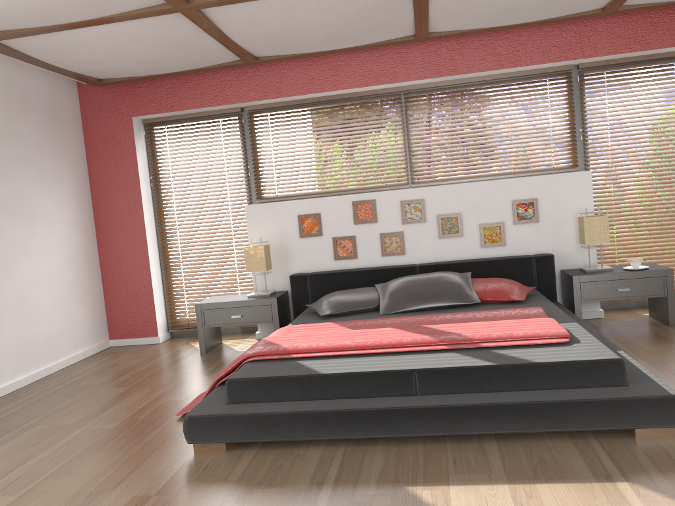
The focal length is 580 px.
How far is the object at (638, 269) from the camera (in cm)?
441.0
